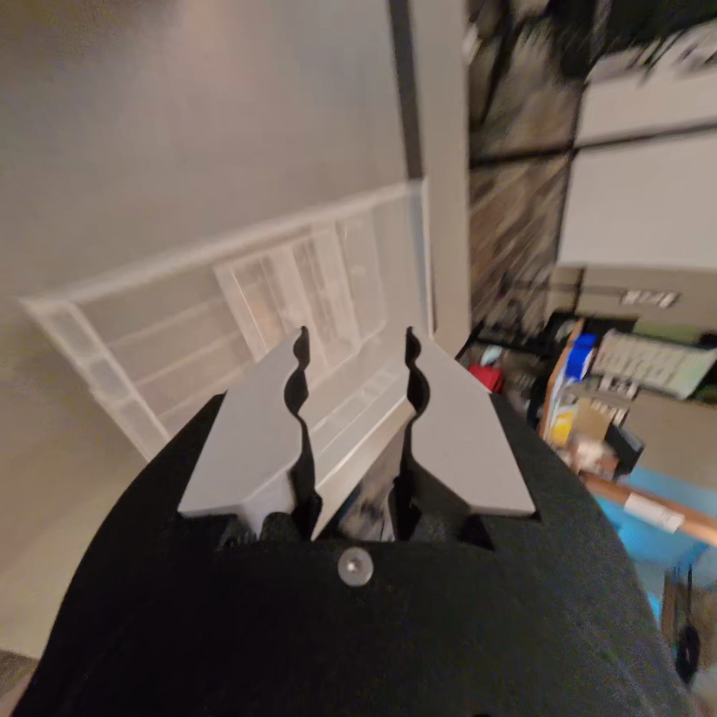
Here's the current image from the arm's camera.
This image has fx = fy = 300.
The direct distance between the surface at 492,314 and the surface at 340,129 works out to 2890 mm.
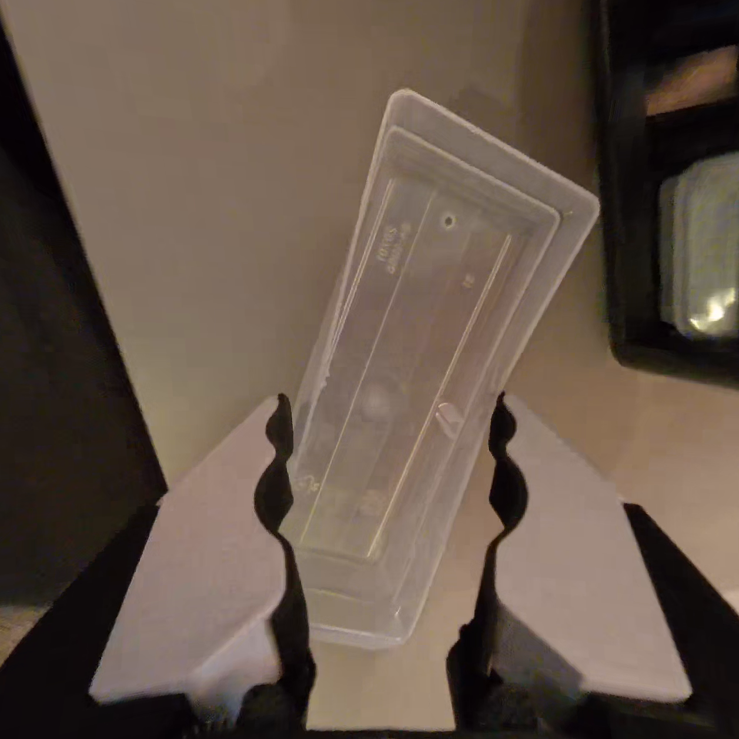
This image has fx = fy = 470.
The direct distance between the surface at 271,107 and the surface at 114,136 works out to 54 mm.
